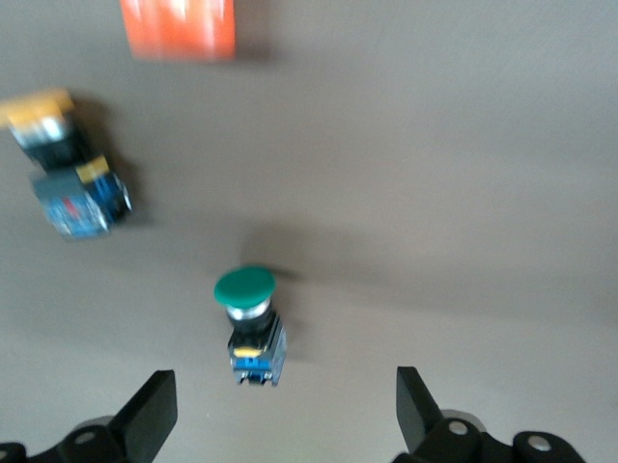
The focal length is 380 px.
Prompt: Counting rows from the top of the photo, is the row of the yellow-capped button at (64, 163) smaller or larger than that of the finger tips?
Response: Smaller.

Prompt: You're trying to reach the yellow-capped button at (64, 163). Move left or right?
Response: Left.

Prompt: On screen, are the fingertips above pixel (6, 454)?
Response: Yes.

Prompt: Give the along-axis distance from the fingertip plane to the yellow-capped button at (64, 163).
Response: Roughly 0.052 m.

